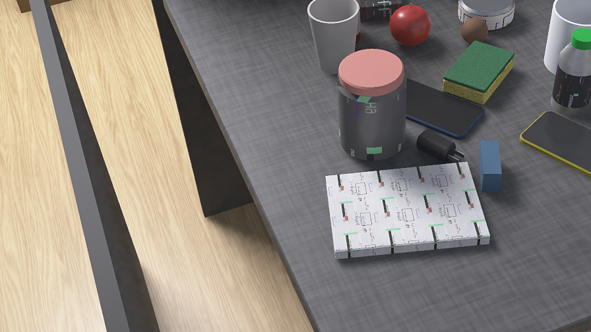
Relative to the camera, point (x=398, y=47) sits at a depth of 1222 mm.
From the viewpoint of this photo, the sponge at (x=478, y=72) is 1122 mm away.
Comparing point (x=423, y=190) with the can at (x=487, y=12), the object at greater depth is the can at (x=487, y=12).
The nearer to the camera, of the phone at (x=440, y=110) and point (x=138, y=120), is the phone at (x=440, y=110).
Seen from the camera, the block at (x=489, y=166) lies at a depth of 982 mm.
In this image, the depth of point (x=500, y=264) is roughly 916 mm.
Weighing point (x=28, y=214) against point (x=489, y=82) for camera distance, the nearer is point (x=489, y=82).
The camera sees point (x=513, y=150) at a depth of 1045 mm.
